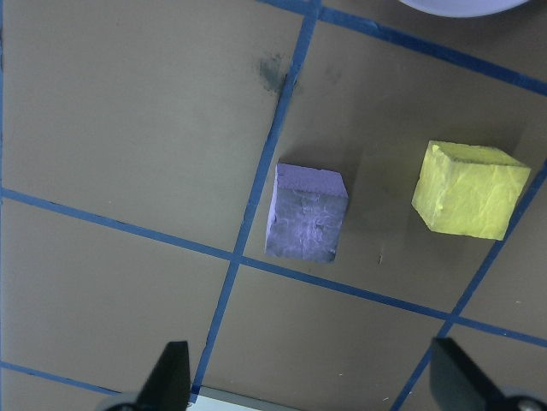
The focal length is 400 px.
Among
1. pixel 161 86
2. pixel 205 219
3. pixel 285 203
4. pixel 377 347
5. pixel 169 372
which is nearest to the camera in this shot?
pixel 169 372

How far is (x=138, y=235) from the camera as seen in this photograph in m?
0.40

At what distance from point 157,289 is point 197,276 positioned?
0.156 ft

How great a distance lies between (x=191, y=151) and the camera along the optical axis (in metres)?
0.36

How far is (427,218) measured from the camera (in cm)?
32.6

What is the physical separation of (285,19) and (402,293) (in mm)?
287

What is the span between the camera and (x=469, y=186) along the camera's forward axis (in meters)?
0.30

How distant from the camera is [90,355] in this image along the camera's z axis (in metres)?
0.47

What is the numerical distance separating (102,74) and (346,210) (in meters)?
0.25

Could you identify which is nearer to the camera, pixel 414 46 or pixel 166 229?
pixel 414 46

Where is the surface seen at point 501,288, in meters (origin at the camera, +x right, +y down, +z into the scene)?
(0.230, 0.088, 0.406)

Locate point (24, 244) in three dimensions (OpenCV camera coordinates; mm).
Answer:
(-261, 42, 405)

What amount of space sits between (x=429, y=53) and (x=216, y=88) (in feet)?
0.58

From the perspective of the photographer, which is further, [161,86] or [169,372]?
[161,86]

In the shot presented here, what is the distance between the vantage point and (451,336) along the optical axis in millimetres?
434

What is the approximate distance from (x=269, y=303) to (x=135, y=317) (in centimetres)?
15.1

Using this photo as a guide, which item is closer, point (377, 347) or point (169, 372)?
point (169, 372)

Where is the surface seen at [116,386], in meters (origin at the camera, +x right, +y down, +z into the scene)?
(-0.199, 0.226, 0.486)

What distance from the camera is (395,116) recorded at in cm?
33.8

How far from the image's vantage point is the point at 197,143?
354 millimetres

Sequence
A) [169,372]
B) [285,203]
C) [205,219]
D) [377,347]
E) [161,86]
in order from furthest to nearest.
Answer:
[377,347]
[205,219]
[161,86]
[285,203]
[169,372]

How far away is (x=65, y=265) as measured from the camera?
0.41 m

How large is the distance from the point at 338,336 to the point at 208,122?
0.889 feet
